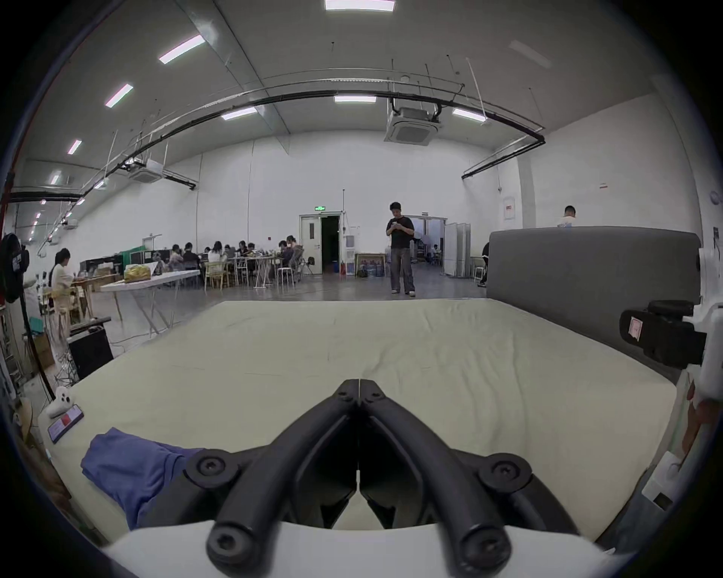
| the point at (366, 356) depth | 0.7 m |
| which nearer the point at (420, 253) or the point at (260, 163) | The point at (260, 163) |
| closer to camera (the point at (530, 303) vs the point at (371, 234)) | The point at (530, 303) |
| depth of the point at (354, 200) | 7.1 m |
